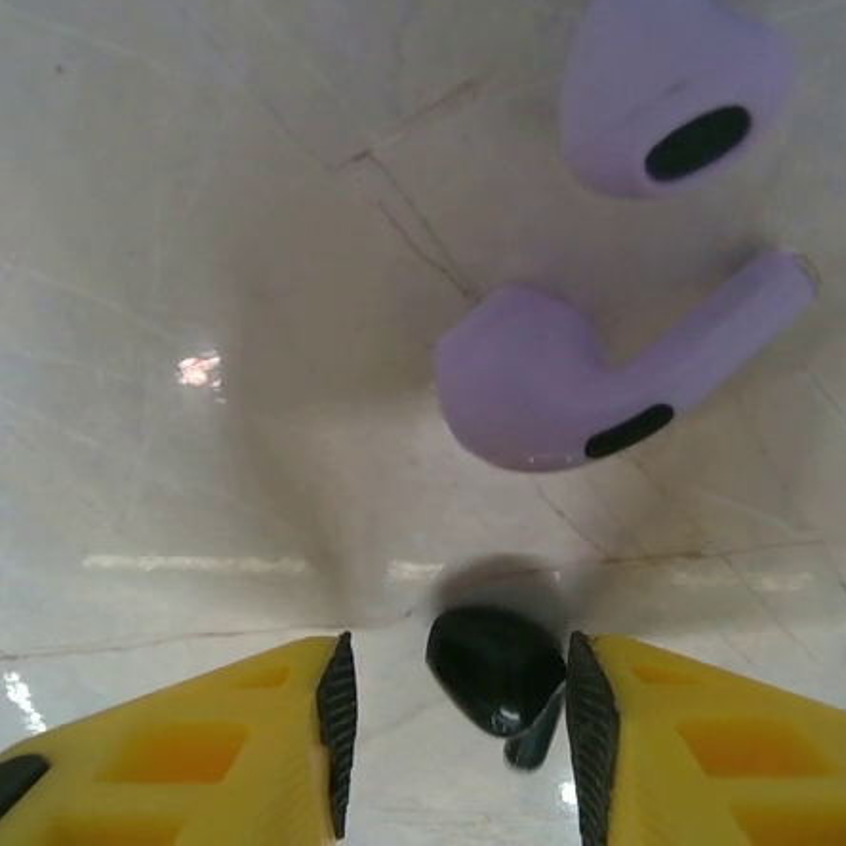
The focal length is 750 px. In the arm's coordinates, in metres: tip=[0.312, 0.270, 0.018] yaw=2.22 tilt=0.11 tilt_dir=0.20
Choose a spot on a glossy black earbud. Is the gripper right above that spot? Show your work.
Glossy black earbud: pixel (494, 660)
Where the gripper would land: (460, 673)
Offset right in the image ≈ 0.004 m
Offset up in the image ≈ 0.003 m
Image right, in the arm's axes = (cos(yaw), sin(yaw)) = (cos(2.22), sin(2.22)) = (-0.605, 0.797)
Image up, in the arm's axes = (-sin(yaw), cos(yaw)) = (-0.797, -0.605)
Move = offset right · image right + offset up · image up = 0.004 · (-0.605, 0.797) + 0.003 · (-0.797, -0.605) = (-0.005, 0.001) m
Target = tip + move = (0.312, 0.270) + (-0.005, 0.001) = (0.307, 0.271) m
Length of the move = √((-0.005)² + 0.001²) = 0.005 m
Lined up (within 0.02 m)? 0.005 < 0.02, so yes
